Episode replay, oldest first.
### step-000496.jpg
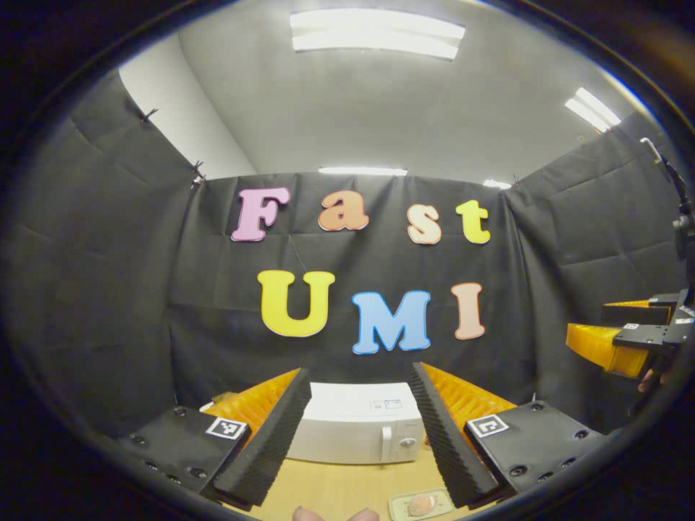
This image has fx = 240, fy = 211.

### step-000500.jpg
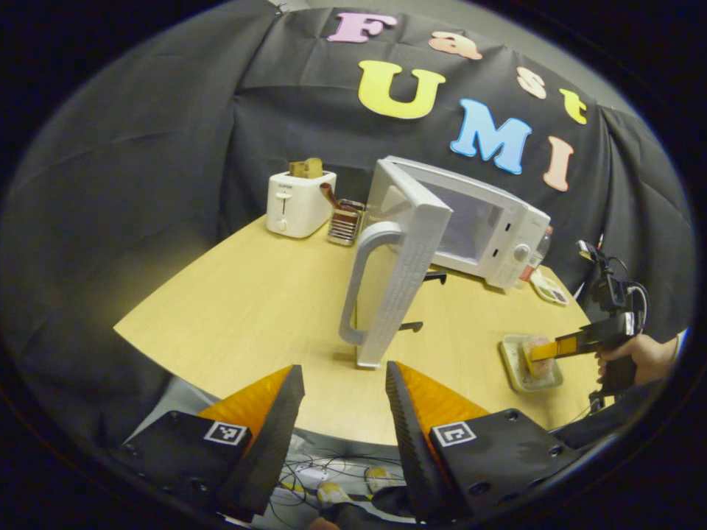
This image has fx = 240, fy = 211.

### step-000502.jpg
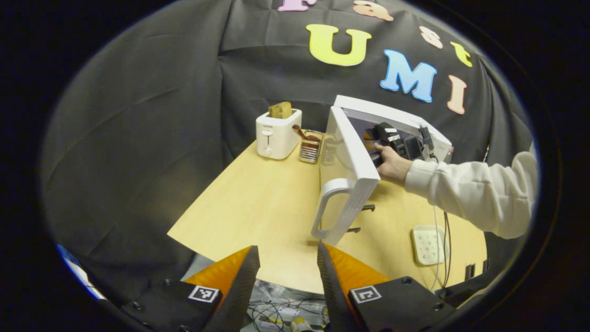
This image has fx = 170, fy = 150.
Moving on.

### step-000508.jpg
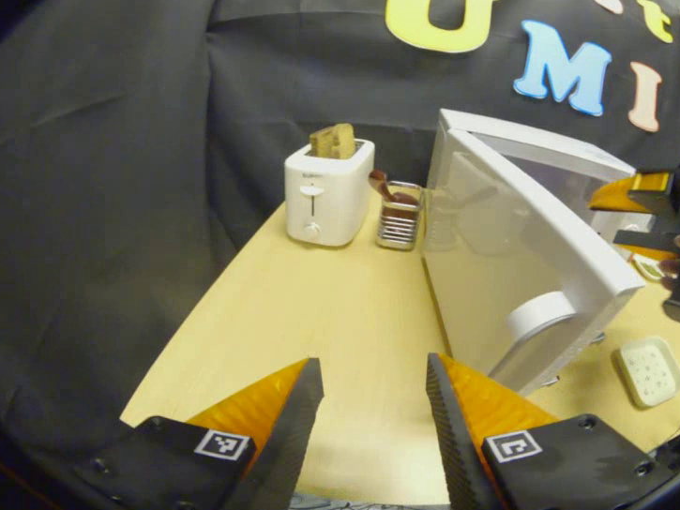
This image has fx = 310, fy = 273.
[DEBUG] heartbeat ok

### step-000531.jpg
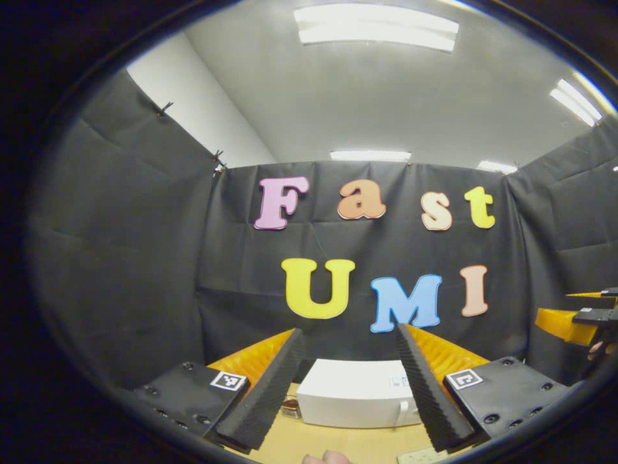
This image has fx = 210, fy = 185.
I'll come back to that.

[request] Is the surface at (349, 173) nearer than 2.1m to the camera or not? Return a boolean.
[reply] true
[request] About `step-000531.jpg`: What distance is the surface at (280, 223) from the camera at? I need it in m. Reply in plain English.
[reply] About 1.118m from the camera.
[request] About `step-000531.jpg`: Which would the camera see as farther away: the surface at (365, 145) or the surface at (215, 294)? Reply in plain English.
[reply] I'd go with the surface at (365, 145).
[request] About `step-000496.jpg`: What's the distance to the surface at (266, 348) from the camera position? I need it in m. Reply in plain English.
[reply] It's roughly 0.949m from the lens.
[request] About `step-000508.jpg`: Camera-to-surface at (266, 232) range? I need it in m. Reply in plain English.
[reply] That's 0.600m.
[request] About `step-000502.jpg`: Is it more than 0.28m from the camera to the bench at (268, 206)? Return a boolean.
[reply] true
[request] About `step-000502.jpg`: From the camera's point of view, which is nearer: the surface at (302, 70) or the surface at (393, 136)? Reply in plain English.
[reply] That's the surface at (393, 136).
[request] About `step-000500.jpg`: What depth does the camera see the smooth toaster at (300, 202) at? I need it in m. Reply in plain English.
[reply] 0.546m.
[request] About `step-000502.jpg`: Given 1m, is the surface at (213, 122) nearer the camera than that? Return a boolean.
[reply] true
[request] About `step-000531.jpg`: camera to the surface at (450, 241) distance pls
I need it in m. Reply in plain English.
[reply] Estimated at 0.916m.
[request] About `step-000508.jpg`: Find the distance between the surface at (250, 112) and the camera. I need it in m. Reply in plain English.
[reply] Approximately 0.746m.
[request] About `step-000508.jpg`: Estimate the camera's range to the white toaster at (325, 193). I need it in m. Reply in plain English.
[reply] About 0.492m.
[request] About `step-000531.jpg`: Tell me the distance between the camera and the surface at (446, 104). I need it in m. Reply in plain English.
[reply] Around 1.645m.
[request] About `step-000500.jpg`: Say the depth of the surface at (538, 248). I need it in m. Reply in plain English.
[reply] Estimated at 0.532m.
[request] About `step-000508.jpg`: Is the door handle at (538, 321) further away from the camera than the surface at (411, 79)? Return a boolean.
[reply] false
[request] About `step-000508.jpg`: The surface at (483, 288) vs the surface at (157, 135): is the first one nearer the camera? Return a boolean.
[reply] true
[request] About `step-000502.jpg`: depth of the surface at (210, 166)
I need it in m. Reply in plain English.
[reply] Roughly 0.898m from the viewpoint.
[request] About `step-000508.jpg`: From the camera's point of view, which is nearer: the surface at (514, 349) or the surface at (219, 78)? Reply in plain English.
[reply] The surface at (514, 349) is closer to the camera.
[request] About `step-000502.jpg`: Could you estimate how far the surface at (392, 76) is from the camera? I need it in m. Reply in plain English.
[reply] Close to 0.713m.
